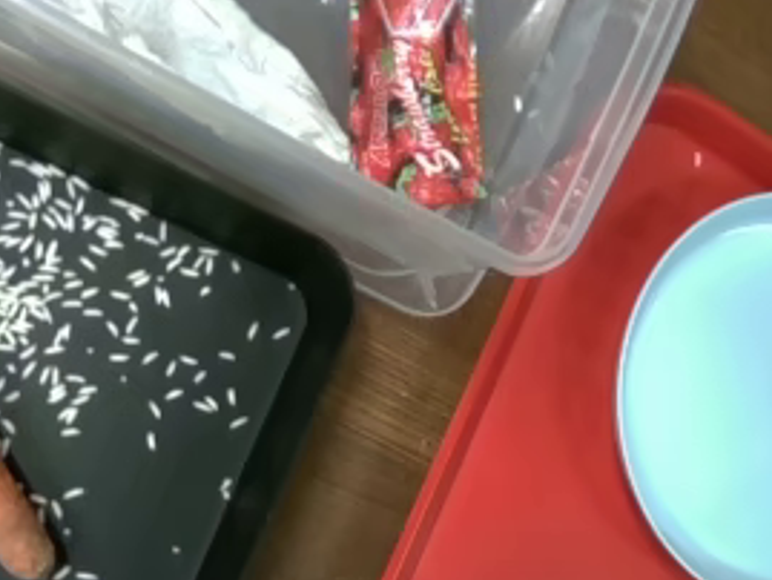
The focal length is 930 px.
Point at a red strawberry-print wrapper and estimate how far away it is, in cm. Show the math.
Position in the image: (417, 142)
Opposite edges: (351, 38), (469, 35)
Size in the image = √((469 - 351)² + (38 - 35)²) = 118 px
True size ≈ 4.6 cm
Distance = focal length · true size / size in the image = 930 · 4.6 / 118 = 36.3 cm
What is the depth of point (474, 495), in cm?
37.8
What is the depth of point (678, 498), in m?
0.408
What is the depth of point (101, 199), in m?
0.329
